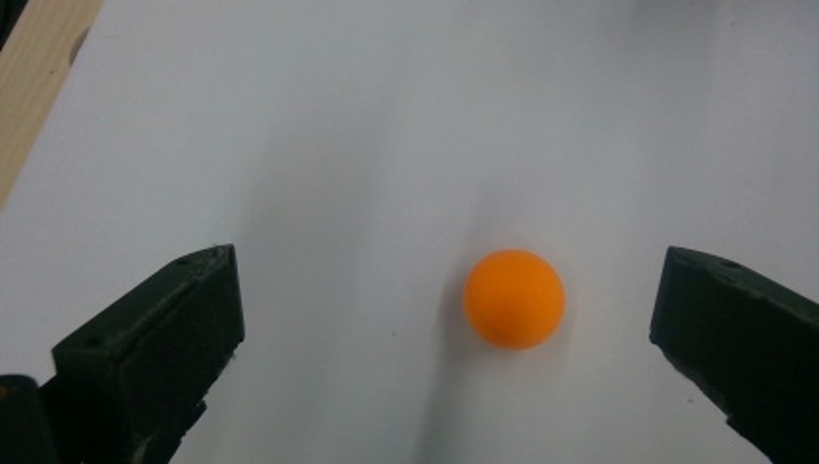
What's the z-distance of the ball near (514, 296) from the camera (metres)? Number only.
Answer:
0.157
I'm about to grab the ball near (514, 296). How wide is it (metres)? Number only.
Answer:
0.039
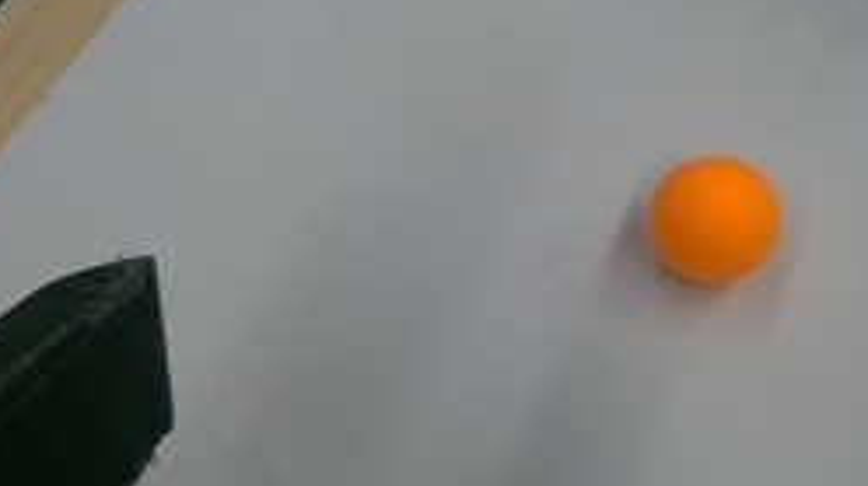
What's the z-distance of the ball near (715, 218) from the camera (metres)? Number only.
Answer:
0.227
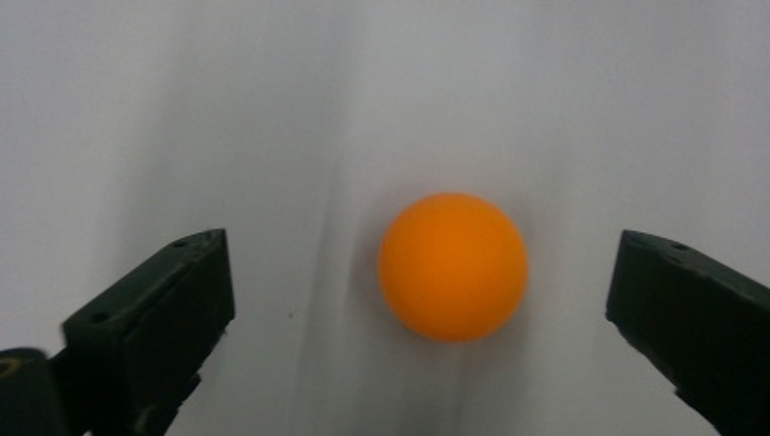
What's the z-distance of the orange ball near (454, 266) from the camera (metres)? Number only.
Answer:
0.094
